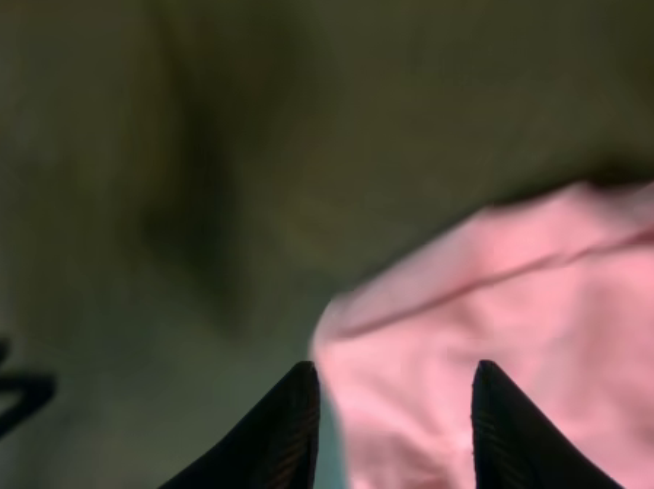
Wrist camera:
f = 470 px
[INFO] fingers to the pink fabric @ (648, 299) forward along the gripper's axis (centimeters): 10.8
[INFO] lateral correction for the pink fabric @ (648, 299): right
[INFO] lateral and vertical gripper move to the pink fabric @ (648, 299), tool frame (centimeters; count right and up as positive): [11.3, -4.7]
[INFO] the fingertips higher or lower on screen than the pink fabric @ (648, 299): lower
